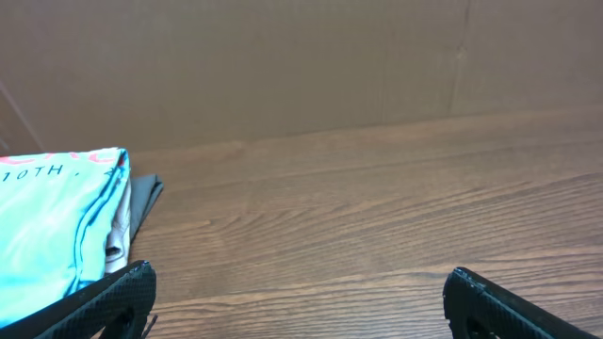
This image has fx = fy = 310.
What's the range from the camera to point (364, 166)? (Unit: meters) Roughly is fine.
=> 0.49m.
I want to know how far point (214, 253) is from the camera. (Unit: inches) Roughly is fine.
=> 14in.
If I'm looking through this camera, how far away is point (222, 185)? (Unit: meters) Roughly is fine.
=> 0.47m.
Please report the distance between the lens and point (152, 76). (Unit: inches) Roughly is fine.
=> 21in.
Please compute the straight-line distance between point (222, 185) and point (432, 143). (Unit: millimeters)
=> 366mm.
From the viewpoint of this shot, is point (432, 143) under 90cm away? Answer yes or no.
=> Yes.
